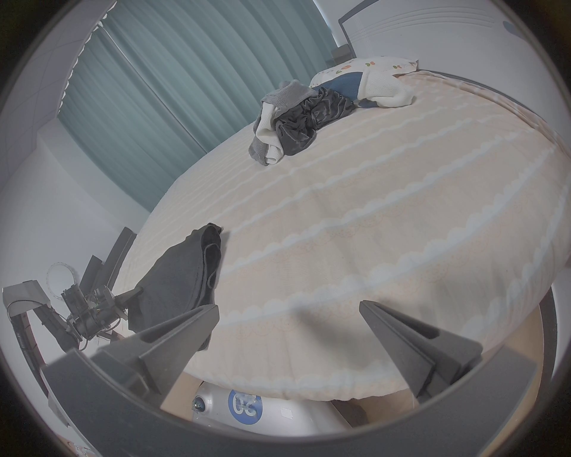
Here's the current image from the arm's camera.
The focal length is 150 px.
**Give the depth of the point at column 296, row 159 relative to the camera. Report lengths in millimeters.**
314 millimeters

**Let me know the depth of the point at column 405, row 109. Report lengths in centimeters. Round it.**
24 centimeters

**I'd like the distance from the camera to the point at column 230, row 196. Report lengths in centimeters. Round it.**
36 centimeters

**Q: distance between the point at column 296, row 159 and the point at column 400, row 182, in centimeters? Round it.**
22 centimeters

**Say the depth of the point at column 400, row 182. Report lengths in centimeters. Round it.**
16 centimeters

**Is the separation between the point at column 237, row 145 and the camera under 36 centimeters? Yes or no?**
no

